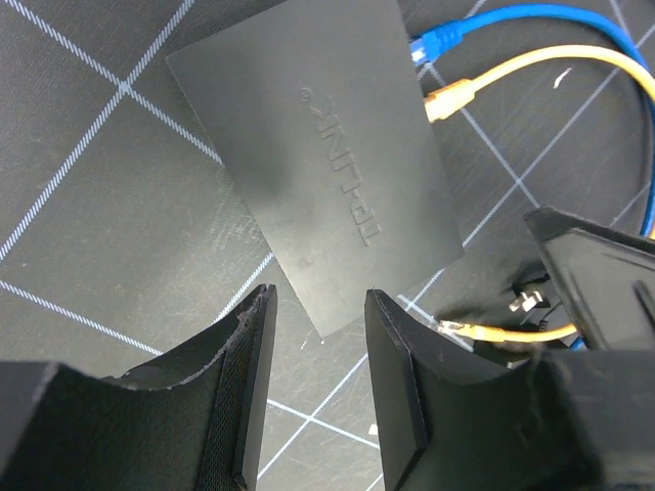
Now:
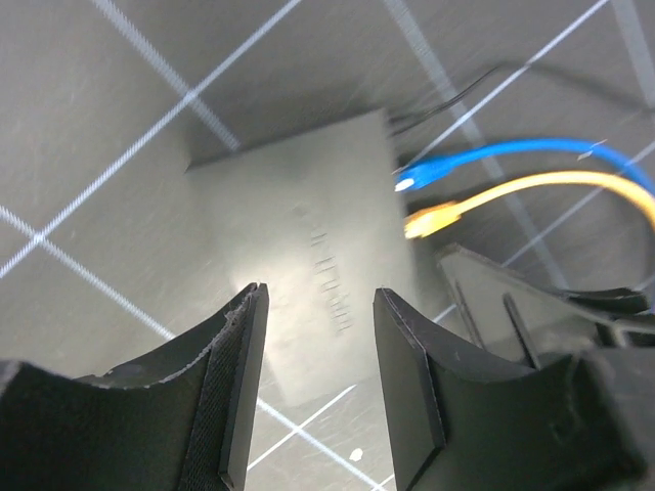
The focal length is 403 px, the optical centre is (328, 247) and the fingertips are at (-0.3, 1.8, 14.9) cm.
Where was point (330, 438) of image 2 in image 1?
[344, 420]
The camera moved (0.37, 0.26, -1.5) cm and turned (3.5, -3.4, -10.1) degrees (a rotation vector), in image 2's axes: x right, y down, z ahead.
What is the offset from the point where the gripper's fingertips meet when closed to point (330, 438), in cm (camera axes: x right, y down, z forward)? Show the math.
In image 1: (344, 420)
Lens distortion: small
Corrected for the turn = (344, 420) rotated by (-3.5, 3.4, 10.1) degrees = (335, 452)
Shift in y = 452 - 438 = 14 px
Pixels from centre = 452 - 247 = 205 px
Depth = (focal length · move down - pixels from centre · move ahead) / shift = (403 · 0.26 - 205 · (-1.5)) / 14 = (104.78 - (-307.5)) / 14 = 412.28 / 14 = 29.4 cm
Right of the camera = (x - centre x) · depth / focal length = (330 - 328) · 29.4 / 403 = 0.1 cm
Down from the camera = (y - centre y) · depth / focal length = (438 - 247) · 29.4 / 403 = 13.9 cm
From the fingertips = (right, down, depth) - fingertips = (0.1, 13.9, 29.4) - (-0.3, 1.8, 14.9) = (0.4, 12.1, 14.5) cm
Is that point where the fingertips would close? no
